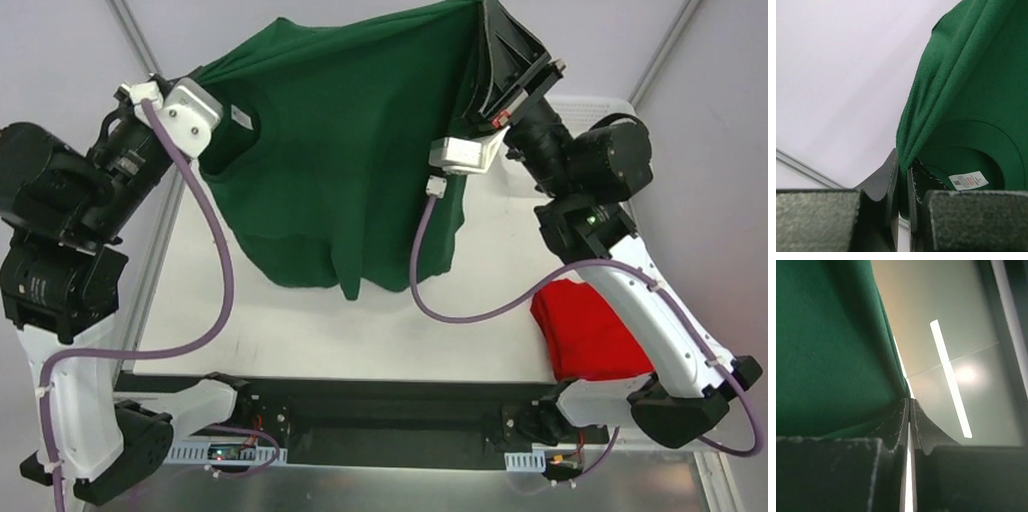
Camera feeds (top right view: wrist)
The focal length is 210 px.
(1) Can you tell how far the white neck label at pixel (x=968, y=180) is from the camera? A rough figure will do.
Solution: ~20 cm
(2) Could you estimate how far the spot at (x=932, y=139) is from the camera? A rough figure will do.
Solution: ~19 cm
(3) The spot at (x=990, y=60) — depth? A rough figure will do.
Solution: ~18 cm
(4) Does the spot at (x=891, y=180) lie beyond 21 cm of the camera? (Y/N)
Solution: N
